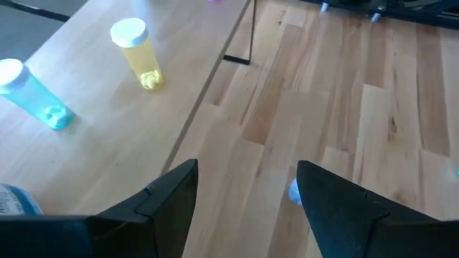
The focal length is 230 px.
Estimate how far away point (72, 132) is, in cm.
20.4
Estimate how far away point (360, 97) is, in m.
0.394
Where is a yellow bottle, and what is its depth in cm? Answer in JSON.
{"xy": [128, 31], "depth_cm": 17.5}
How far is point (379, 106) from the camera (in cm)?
38.4
